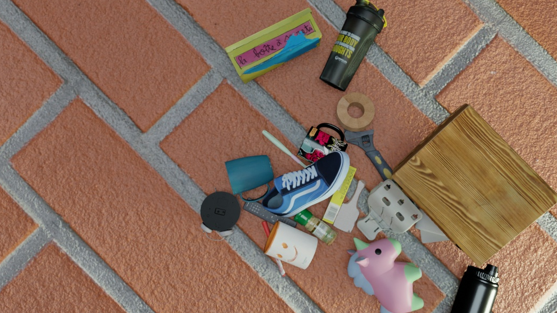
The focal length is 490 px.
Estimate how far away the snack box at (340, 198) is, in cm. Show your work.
Edge pixels: (351, 166), (327, 223)
True size across the line of sight ≈ 15.1 cm
Size in the image = sqrt((351 - 327)^2 + (223 - 166)^2) = 62 px
Depth = focal length * true size / size in the image = 490 * 15.1 / 62 = 119.3 cm
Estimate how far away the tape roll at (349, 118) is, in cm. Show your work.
Edge pixels: (355, 92), (355, 131)
True size across the line of sight ≈ 9.7 cm
Size in the image = 131 - 92 = 39 px
Depth = focal length * true size / size in the image = 490 * 9.7 / 39 = 121.9 cm
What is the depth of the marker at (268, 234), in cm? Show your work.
Edge pixels: (262, 221), (282, 276)
True size across the line of sight ≈ 14.3 cm
Size in the image = sqrt((282 - 262)^2 + (276 - 221)^2) = 59 px
Depth = focal length * true size / size in the image = 490 * 14.3 / 59 = 118.8 cm
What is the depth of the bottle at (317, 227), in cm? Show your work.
Edge pixels: (298, 213), (334, 239)
True size across the line of sight ≈ 11.0 cm
Size in the image = sqrt((334 - 298)^2 + (239 - 213)^2) = 44 px
Depth = focal length * true size / size in the image = 490 * 11.0 / 44 = 122.5 cm
